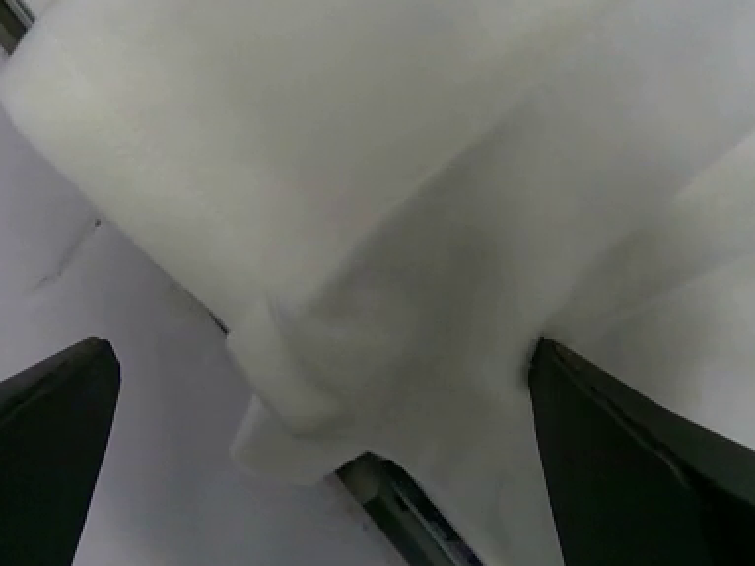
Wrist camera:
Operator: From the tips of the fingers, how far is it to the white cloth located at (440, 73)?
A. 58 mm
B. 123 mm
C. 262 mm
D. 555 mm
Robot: A
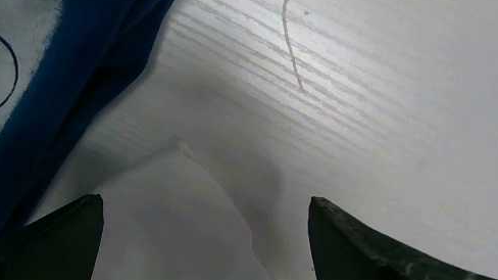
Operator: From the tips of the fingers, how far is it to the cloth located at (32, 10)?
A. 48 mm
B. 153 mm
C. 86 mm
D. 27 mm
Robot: C
